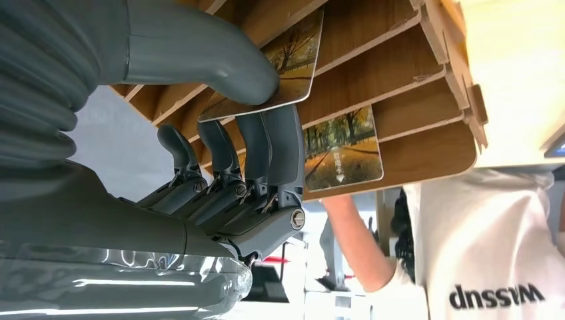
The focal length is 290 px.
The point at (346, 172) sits 6.1 inches from the camera.
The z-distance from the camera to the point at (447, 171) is 5.4 inches.
